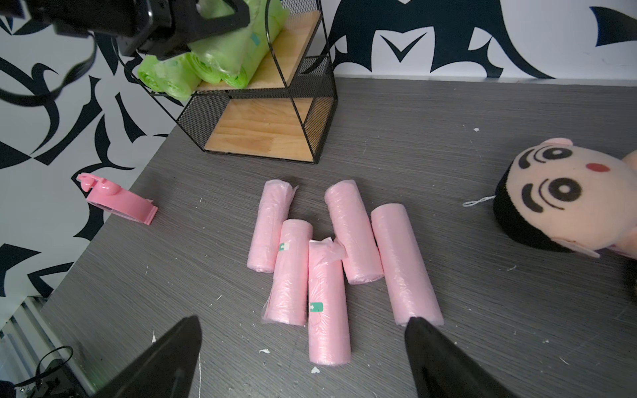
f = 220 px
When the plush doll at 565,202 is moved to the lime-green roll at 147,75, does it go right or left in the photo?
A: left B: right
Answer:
A
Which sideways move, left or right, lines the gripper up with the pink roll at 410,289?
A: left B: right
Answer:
B
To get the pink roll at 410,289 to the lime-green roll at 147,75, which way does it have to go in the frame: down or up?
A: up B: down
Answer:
A
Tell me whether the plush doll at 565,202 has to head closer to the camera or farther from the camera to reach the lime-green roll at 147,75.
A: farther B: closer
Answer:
A
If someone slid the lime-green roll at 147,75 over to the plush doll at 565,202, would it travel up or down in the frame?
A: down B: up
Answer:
A
